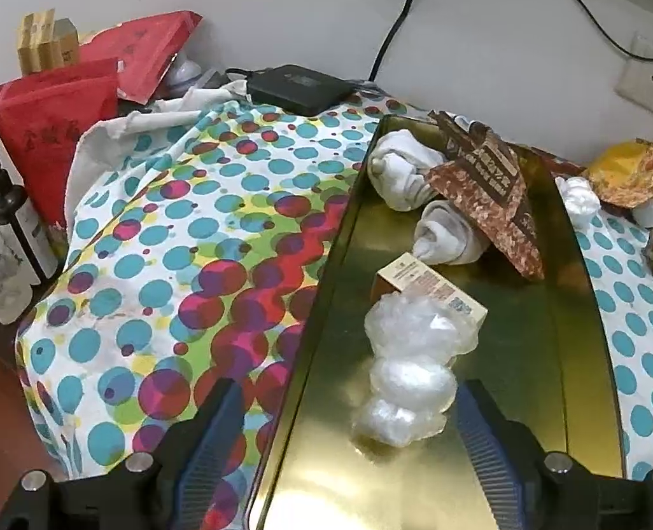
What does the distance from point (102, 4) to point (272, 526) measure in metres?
0.828

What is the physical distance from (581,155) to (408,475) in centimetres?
46.6

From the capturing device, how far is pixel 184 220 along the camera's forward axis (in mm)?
296

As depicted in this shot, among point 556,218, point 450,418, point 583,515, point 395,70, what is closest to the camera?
point 583,515

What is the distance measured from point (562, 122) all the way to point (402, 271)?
0.369 m

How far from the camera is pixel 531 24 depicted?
13.78 inches

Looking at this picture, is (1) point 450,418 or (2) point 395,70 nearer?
(1) point 450,418

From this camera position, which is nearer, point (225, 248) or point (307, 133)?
point (225, 248)

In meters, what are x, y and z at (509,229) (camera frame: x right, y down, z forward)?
(0.125, -0.025, 0.245)

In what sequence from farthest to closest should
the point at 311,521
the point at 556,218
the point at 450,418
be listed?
the point at 556,218 > the point at 450,418 > the point at 311,521

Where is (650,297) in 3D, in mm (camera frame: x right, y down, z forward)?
(300, 27, 269)

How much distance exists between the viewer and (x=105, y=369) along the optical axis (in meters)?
0.199

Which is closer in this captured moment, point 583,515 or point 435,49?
point 583,515

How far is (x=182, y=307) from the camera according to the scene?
237 millimetres

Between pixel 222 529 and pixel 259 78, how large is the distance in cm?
47.8

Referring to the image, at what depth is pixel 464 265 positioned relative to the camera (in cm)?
27.1

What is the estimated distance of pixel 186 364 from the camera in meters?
0.208

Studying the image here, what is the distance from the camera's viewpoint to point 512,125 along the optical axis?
1.461 feet

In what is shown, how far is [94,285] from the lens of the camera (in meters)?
0.243

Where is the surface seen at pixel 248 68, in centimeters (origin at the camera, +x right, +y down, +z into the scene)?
(-12.2, -30.2, 53.7)

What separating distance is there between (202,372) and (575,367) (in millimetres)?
218

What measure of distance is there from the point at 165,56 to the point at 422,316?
50.9cm

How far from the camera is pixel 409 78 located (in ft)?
1.525
